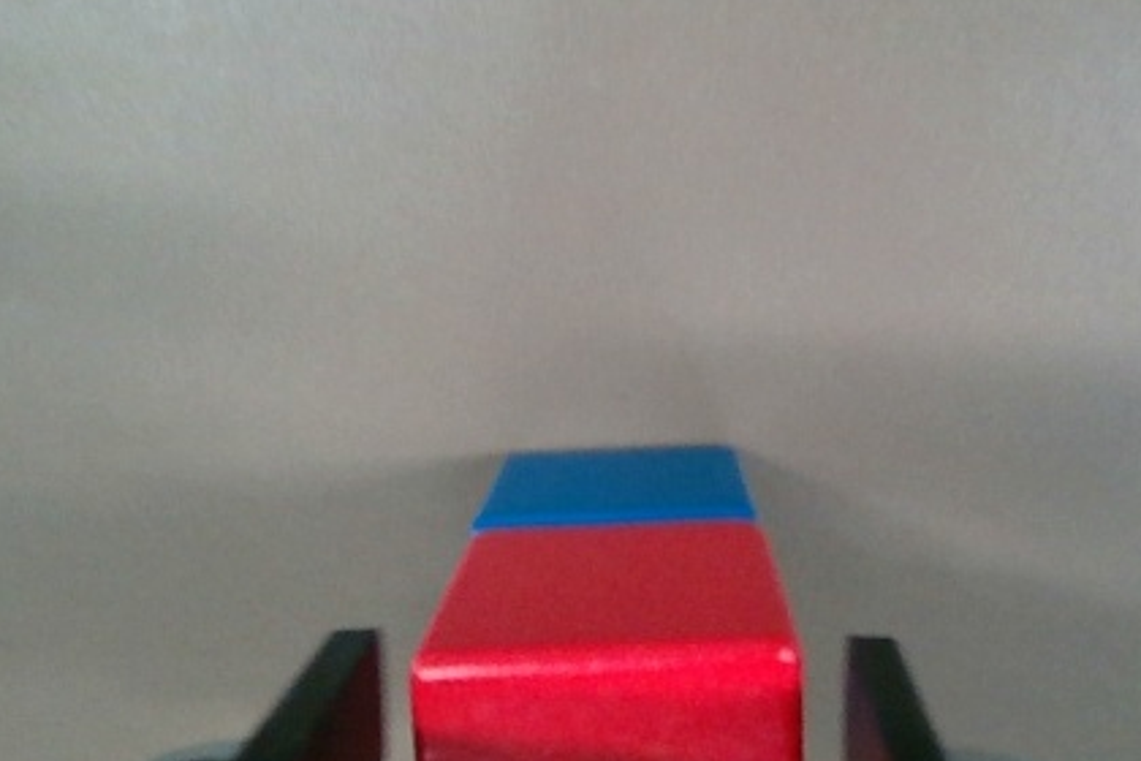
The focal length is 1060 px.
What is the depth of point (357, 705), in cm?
14.3
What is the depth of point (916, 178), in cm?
21.9
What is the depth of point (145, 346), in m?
0.214
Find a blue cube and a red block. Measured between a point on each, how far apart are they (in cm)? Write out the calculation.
Blue cube: at (618, 490), depth ≈ 19.2 cm
Red block: at (607, 718), depth ≈ 12.9 cm
Difference across the image ≈ 1.7 cm
Depth difference = 19.2 − 12.9 = 6.3 cm
Straight-line distance = √(difference across the image² + depth difference²) = √(1.7² + 6.3²) = 6.5 cm
